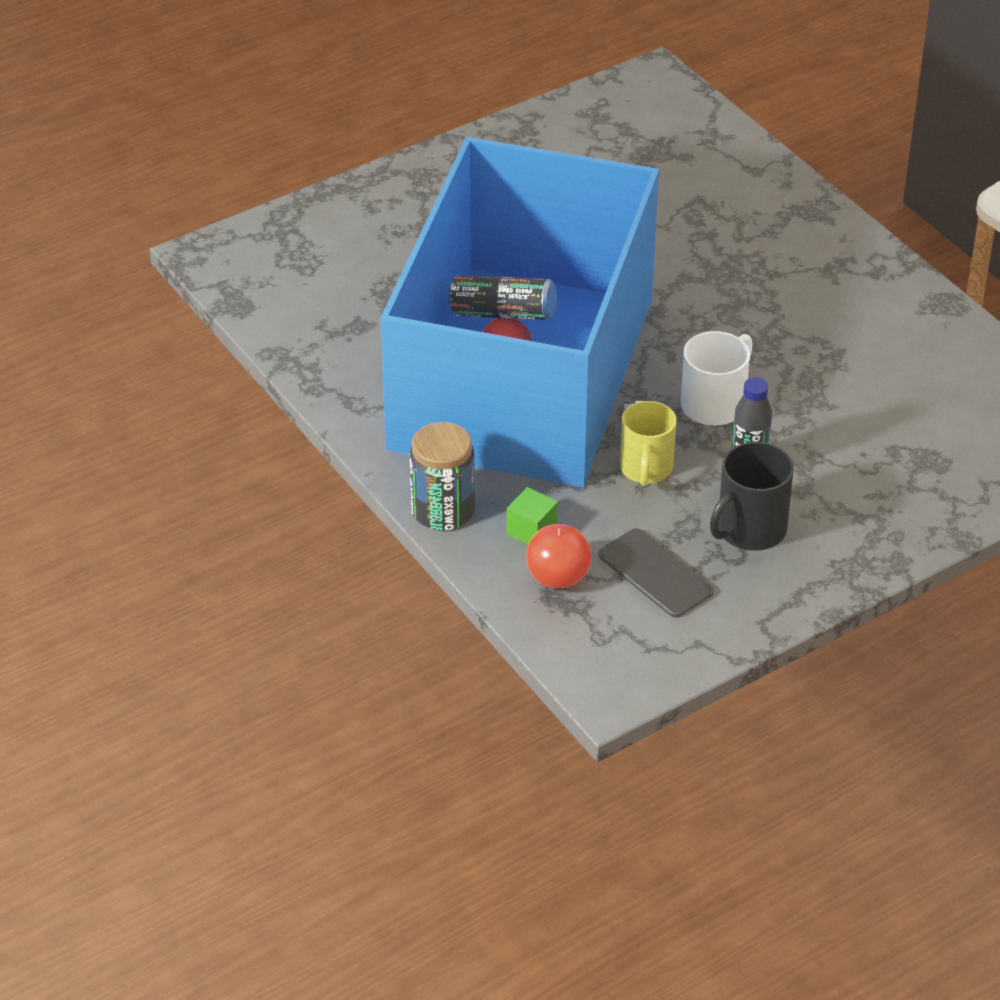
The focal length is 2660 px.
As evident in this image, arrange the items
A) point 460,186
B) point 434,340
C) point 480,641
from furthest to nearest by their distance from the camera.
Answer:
point 480,641, point 460,186, point 434,340

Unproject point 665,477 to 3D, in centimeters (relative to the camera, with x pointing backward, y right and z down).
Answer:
(-335.5, 20.8, -2.8)

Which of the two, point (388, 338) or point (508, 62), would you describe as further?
point (508, 62)

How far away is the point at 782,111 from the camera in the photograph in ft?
16.85

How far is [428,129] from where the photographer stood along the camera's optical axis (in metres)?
5.09

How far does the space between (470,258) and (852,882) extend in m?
1.05

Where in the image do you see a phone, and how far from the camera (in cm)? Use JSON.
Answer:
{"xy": [656, 572], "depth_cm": 322.7}

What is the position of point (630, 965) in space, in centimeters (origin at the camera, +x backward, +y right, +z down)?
(-370.9, 18.2, 64.8)

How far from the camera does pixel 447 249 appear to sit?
137.27 inches

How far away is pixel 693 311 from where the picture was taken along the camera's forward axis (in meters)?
3.59

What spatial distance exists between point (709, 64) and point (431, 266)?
1979 millimetres

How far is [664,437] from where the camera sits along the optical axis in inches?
130.00

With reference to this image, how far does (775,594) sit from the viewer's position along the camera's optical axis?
3212 mm

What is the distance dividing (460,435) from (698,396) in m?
0.35

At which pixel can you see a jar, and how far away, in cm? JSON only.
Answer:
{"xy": [442, 476], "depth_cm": 321.8}

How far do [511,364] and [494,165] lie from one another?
393 millimetres

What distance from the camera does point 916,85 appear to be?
5.20 m

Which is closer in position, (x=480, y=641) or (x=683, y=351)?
(x=683, y=351)

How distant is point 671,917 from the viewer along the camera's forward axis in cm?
376.8
